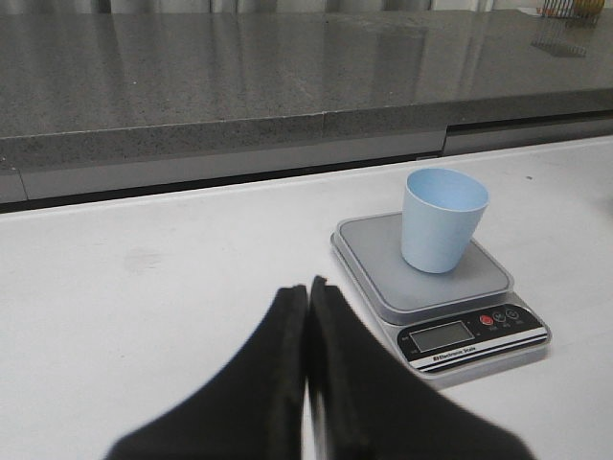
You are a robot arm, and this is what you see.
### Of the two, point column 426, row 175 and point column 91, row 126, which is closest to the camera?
point column 426, row 175

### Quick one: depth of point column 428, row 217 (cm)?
41.8

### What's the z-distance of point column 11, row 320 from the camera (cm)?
43.0

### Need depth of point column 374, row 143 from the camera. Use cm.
70.2

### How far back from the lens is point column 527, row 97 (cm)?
74.0

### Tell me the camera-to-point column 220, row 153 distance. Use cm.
62.2

